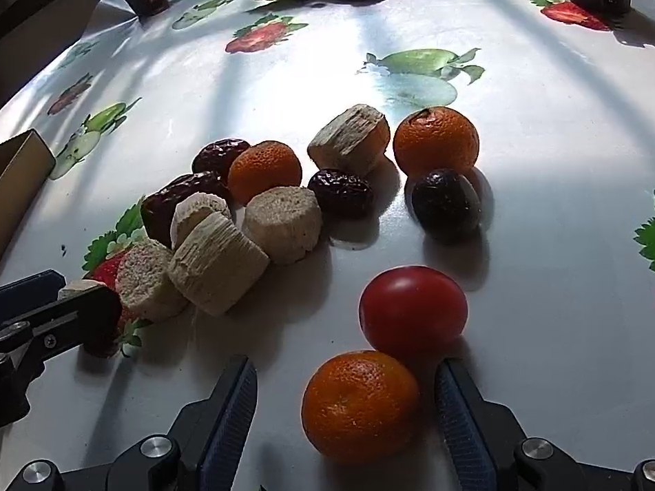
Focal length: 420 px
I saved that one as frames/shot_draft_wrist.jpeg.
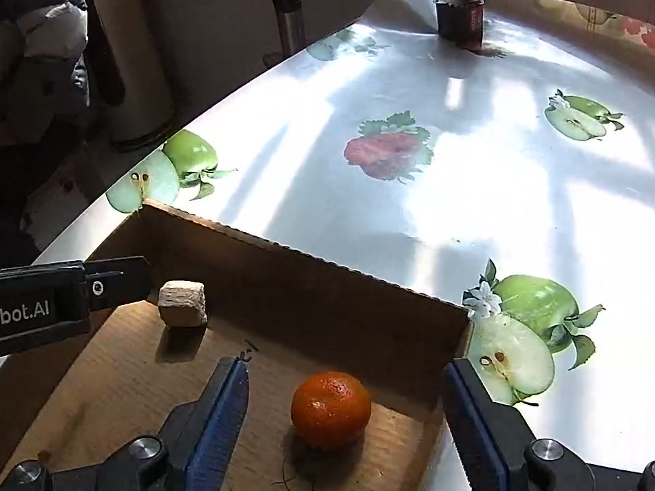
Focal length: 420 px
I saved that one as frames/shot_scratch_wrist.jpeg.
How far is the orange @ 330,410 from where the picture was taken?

161 mm

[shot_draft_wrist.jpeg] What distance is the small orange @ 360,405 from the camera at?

102 mm

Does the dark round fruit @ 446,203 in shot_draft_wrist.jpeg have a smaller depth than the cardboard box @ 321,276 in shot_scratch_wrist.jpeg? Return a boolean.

true

